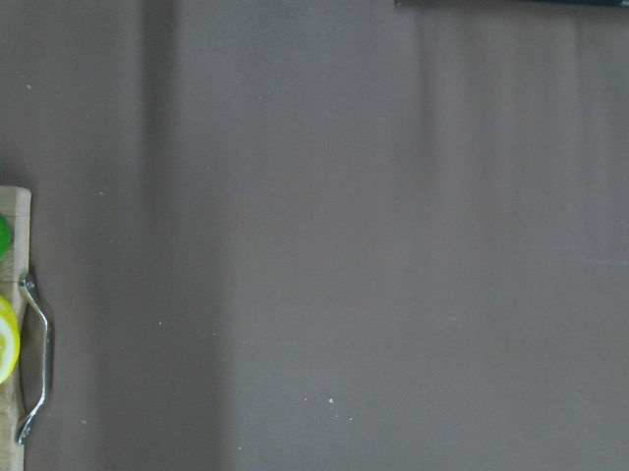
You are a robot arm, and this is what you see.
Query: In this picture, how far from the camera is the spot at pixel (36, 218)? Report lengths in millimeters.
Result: 320 millimeters.
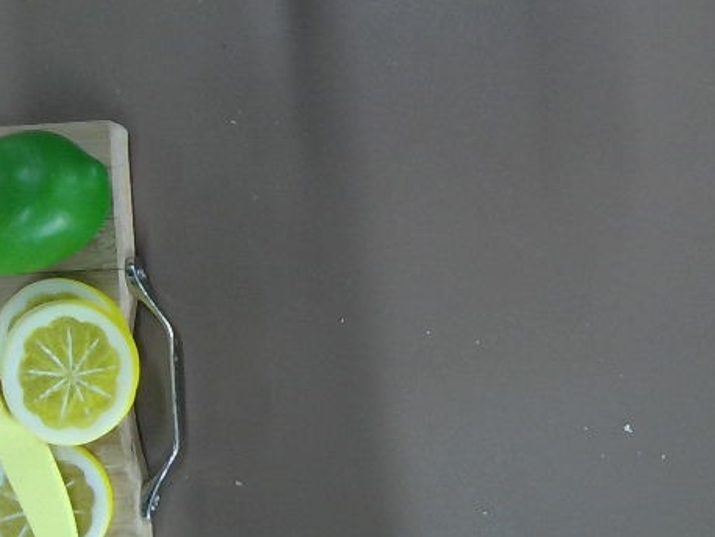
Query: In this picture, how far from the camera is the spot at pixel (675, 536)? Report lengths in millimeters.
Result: 310 millimeters.
